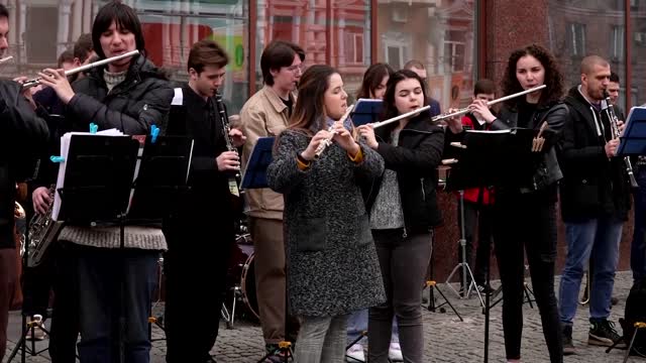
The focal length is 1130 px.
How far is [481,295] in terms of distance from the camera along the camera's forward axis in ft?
34.0

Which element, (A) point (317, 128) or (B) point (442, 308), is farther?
(B) point (442, 308)

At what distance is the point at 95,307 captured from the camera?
5.36m

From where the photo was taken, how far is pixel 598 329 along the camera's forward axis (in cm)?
841

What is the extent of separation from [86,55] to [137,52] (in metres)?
2.14

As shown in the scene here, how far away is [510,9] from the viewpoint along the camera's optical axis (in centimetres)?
1155

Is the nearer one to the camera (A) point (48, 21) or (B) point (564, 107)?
(B) point (564, 107)

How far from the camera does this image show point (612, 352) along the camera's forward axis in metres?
8.14

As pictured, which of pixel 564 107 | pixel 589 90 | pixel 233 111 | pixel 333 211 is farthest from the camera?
pixel 233 111

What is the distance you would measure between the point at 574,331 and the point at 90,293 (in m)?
4.78

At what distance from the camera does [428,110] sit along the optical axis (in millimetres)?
6789

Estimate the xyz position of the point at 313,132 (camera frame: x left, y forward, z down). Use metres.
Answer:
(0.05, 5.94, -0.26)

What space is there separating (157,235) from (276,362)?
2.27 metres

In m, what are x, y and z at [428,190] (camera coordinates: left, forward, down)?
(-0.62, 6.68, 0.05)

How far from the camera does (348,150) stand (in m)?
5.75

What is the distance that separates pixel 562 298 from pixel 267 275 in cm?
227

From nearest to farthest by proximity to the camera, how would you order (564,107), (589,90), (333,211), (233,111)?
(333,211) < (564,107) < (589,90) < (233,111)

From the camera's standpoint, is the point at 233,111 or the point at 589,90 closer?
the point at 589,90

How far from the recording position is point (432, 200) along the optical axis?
263 inches

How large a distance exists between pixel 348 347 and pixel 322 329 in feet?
5.94

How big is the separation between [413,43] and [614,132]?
3.63m

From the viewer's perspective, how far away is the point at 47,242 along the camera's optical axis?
5445mm

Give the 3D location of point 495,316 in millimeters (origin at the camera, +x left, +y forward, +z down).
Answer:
(-1471, 9656, 1151)
